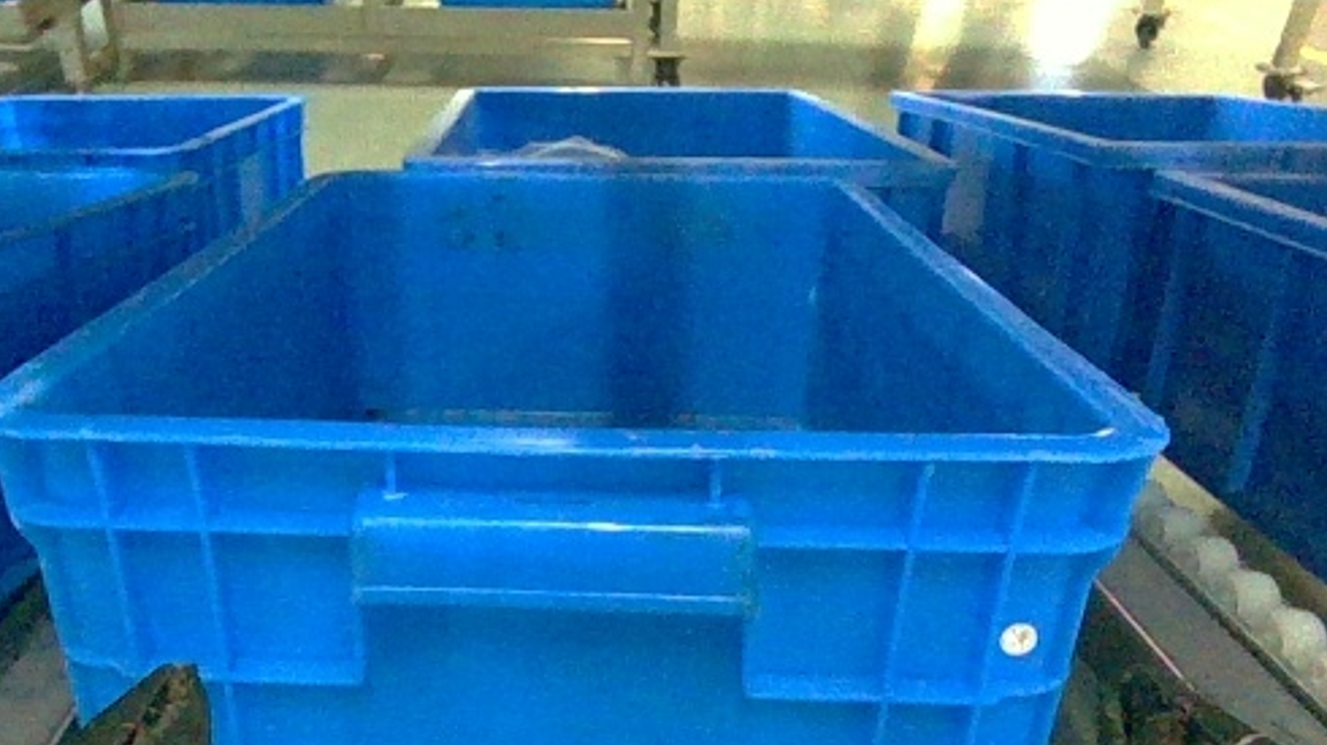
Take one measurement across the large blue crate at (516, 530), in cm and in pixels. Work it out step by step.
Physical size ≈ 29.4 cm
Edge pixels: (13, 508), (1108, 556)
Size in pixels = √((1108 − 13)² + (556 − 508)²) = 1096 px
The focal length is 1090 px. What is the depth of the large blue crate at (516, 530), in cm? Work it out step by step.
Depth = focal length × physical size / size in pixels = 1090 × 29.4 / 1096 = 29.2 cm
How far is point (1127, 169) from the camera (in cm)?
70.0
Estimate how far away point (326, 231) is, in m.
0.632
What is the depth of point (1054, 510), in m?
0.277
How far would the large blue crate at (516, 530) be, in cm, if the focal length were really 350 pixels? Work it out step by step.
Depth = focal length × physical size / size in pixels = 350 × 29.4 / 1096 = 9.4 cm
